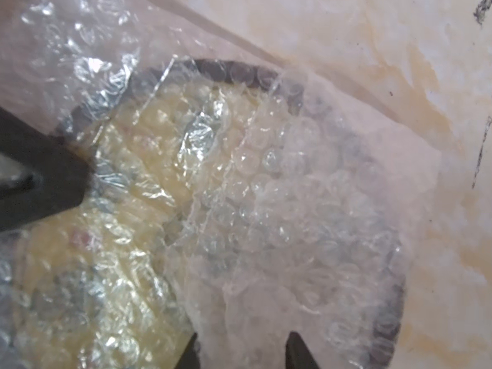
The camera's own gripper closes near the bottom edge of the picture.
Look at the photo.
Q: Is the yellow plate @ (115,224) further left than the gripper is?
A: Yes.
